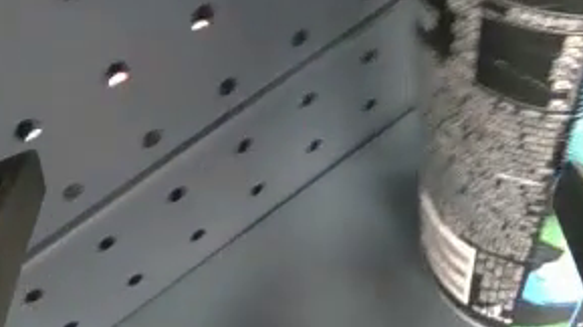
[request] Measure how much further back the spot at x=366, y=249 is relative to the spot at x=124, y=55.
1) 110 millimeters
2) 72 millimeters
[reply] 2)
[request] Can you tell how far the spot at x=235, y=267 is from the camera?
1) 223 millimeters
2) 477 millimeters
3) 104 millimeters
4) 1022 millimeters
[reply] 1)
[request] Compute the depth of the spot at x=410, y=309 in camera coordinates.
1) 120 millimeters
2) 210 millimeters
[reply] 2)
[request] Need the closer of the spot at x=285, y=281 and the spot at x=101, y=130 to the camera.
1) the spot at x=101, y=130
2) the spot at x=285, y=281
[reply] 1)
